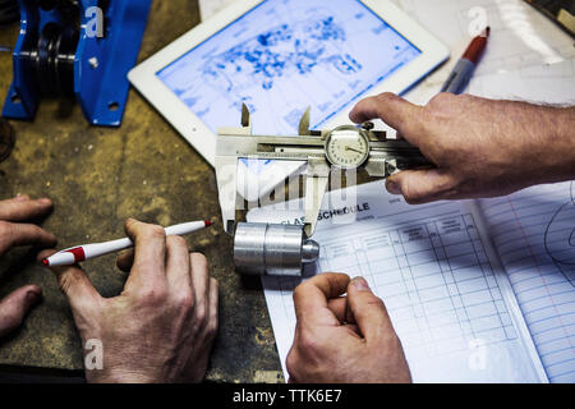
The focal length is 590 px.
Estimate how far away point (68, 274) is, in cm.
44.3
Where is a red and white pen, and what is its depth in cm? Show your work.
Position in the image: (113, 246)
Endpoints: (42, 262), (211, 223)
Apparent size = sqrt((211 - 42)**2 + (262 - 223)**2) = 173 px
Real size ~ 12.8 cm
Distance from the camera = focal length * real size / apparent size = 590 * 12.8 / 173 = 43.7 cm
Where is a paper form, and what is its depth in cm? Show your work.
Position in the image: (419, 286)
Endpoints: (253, 210), (544, 376)
Apparent size = sqrt((544 - 253)**2 + (376 - 210)**2) = 335 px
Real size ~ 26.9 cm
Distance from the camera = focal length * real size / apparent size = 590 * 26.9 / 335 = 47.4 cm
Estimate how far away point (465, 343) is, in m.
0.459
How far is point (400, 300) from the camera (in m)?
0.473
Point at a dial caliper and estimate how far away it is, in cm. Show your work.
Position in the image: (312, 154)
Endpoints: (217, 166), (419, 151)
Apparent size = sqrt((419 - 217)**2 + (166 - 151)**2) = 203 px
Real size ~ 15.2 cm
Distance from the camera = focal length * real size / apparent size = 590 * 15.2 / 203 = 44.2 cm
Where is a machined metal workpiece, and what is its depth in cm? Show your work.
Position in the image: (272, 249)
Endpoints: (234, 247), (318, 252)
Apparent size = sqrt((318 - 234)**2 + (252 - 247)**2) = 84 px
Real size ~ 6.4 cm
Distance from the camera = focal length * real size / apparent size = 590 * 6.4 / 84 = 45.0 cm
